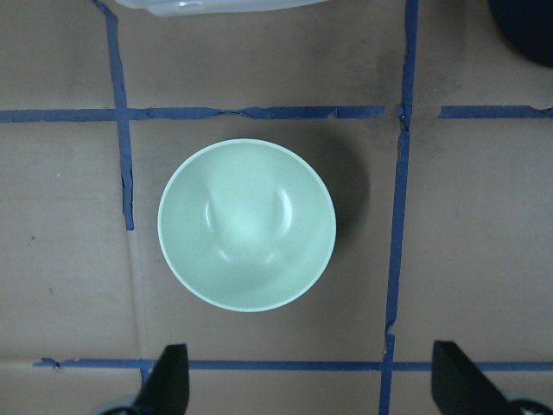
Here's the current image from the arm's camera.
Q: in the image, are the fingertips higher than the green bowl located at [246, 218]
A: no
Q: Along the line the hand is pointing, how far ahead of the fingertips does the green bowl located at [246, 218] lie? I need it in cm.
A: 19.7 cm
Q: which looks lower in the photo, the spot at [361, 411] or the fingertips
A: the spot at [361, 411]
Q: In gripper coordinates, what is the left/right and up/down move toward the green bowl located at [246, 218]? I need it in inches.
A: 1.6 in left and 1.2 in up
